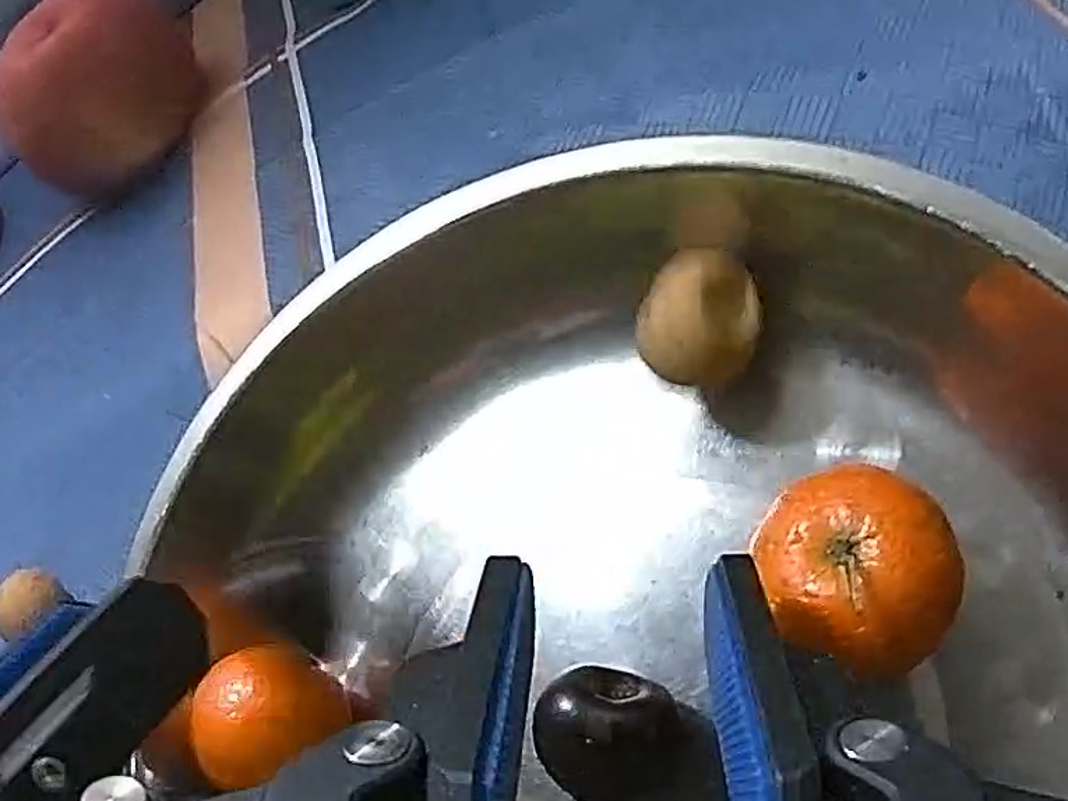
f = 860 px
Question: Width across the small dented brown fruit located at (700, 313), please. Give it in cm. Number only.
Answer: 2.3

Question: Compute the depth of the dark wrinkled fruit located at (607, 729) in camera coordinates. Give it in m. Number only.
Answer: 0.135

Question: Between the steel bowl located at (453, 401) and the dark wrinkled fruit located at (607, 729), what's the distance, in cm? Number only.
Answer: 8.1

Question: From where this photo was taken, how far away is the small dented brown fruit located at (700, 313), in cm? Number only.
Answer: 15.6

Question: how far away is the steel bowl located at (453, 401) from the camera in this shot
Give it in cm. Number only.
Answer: 18.6

